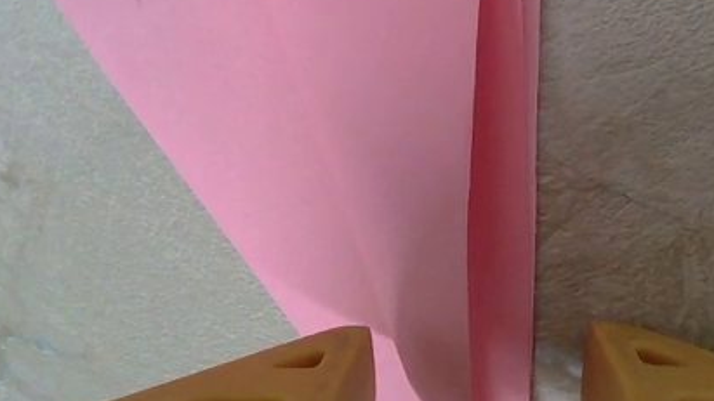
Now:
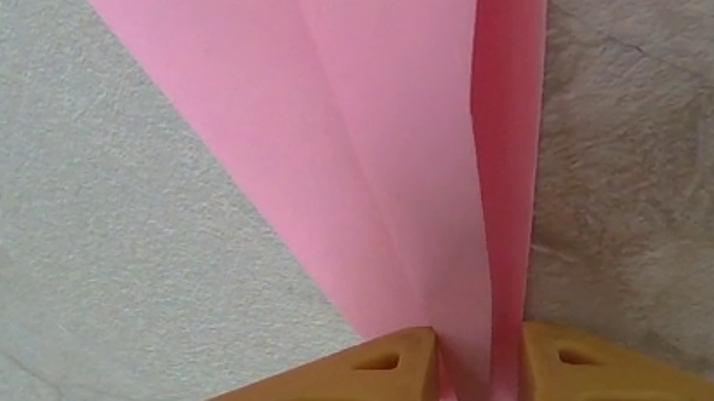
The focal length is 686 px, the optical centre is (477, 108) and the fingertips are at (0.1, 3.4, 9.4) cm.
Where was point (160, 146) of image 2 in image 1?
[222, 263]
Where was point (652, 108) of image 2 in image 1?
[641, 246]
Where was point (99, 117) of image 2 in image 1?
[171, 236]
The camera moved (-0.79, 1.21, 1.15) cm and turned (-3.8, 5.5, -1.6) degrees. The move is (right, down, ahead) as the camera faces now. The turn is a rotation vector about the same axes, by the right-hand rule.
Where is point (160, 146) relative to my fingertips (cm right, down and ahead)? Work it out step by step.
Same point in image 1: (222, 263)
Lens distortion: small
Without the rotation = (222, 263) rotated by (3.8, -5.5, 1.6) degrees = (144, 213)
Parallax in y = 213 - 146 = 67 px
Pixels from centre = 213 - 108 = 105 px
Depth = (focal length × move down - pixels from centre × move ahead) / parallax = (686 × 1.21 - 105 × 1.15) / 67 = (830.06 - 120.75) / 67 = 709.31 / 67 = 10.6 cm
Right of the camera = (x - centre x) × depth / focal length = (160 - 477) × 10.6 / 686 = -4.9 cm
Down from the camera = (y - centre y) × depth / focal length = (146 - 108) × 10.6 / 686 = 0.6 cm
From the fingertips = (right, down, depth) - fingertips = (-4.9, 0.6, 10.6) - (0.1, 3.4, 9.4) = (-5.0, -2.8, 1.2) cm
Would the fingertips close on that exact spot? no
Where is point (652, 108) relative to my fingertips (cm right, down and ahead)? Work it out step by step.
Same point in image 1: (641, 246)
Lens distortion: small
Without the rotation = (641, 246) rotated by (3.8, -5.5, 1.6) degrees = (568, 201)
Parallax in y = 201 - 108 = 93 px
Pixels from centre = 201 - 108 = 93 px
Depth = (focal length × move down - pixels from centre × move ahead) / parallax = (686 × 1.21 - 93 × 1.15) / 93 = (830.06 - 106.95) / 93 = 723.11 / 93 = 7.8 cm
Right of the camera = (x - centre x) × depth / focal length = (652 - 477) × 7.8 / 686 = 2.0 cm
Down from the camera = (y - centre y) × depth / focal length = (108 - 108) × 7.8 / 686 = 0.0 cm
From the fingertips = (right, down, depth) - fingertips = (2.0, 0.0, 7.8) - (0.1, 3.4, 9.4) = (1.9, -3.4, -1.6) cm
Would the fingertips close on that exact spot? no
